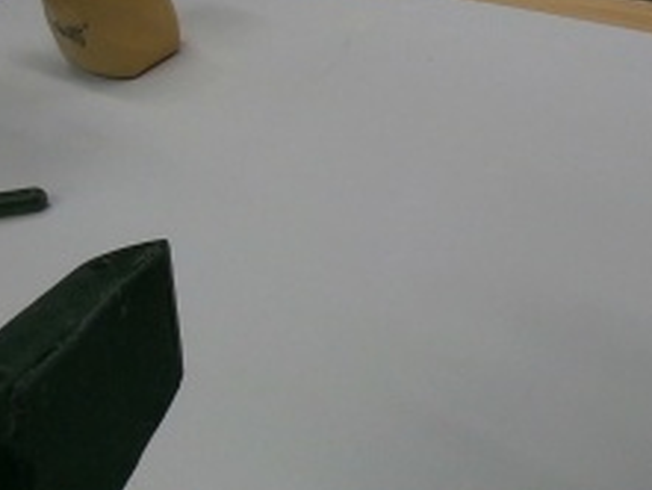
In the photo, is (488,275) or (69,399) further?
(488,275)

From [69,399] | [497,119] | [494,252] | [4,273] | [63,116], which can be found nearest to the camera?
[69,399]

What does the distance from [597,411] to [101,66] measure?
14.35 inches

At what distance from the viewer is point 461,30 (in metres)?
0.42

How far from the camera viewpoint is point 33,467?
0.211 feet

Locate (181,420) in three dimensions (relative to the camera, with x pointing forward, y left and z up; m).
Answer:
(0.234, 0.050, -0.061)

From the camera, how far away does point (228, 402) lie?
23.6 cm

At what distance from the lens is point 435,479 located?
7.90 inches

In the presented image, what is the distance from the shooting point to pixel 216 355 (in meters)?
0.25

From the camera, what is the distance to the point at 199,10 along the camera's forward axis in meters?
0.51

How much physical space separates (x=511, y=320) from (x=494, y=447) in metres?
0.05

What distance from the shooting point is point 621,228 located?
26.6 cm

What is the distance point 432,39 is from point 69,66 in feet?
0.83

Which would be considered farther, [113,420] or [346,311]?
[346,311]

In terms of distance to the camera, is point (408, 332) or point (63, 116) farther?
point (63, 116)

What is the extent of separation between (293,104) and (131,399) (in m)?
0.32

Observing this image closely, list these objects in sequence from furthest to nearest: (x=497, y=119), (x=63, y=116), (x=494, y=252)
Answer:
1. (x=63, y=116)
2. (x=497, y=119)
3. (x=494, y=252)

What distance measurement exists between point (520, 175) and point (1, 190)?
0.890 ft

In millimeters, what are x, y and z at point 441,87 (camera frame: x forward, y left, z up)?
(375, -69, 94)

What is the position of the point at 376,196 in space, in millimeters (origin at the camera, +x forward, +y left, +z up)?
(308, -25, 24)

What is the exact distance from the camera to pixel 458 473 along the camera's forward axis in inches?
7.91

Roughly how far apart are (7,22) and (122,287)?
54.7 cm

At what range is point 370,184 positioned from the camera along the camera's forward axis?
0.32 metres
